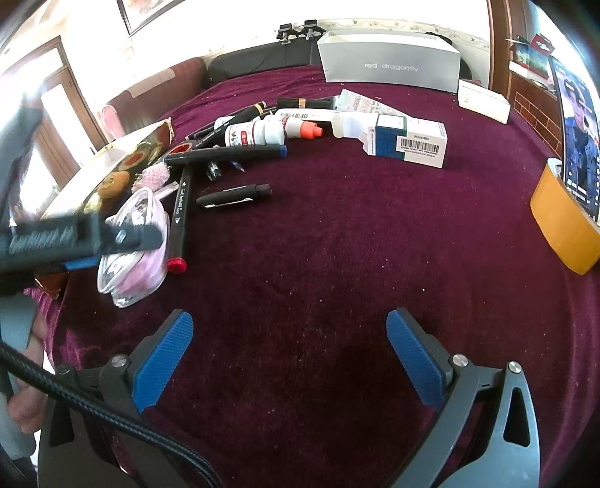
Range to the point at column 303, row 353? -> Its depth is about 108mm.
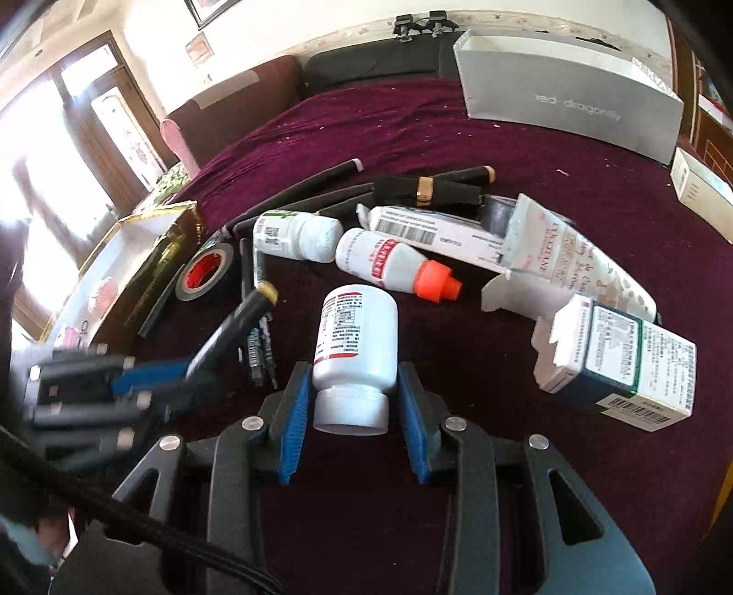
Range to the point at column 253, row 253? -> Its depth is about 211mm.
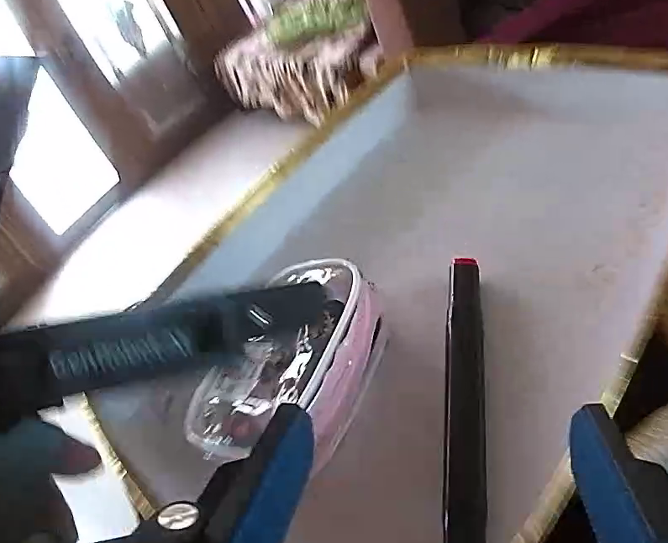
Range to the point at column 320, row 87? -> Its depth is about 1809mm.
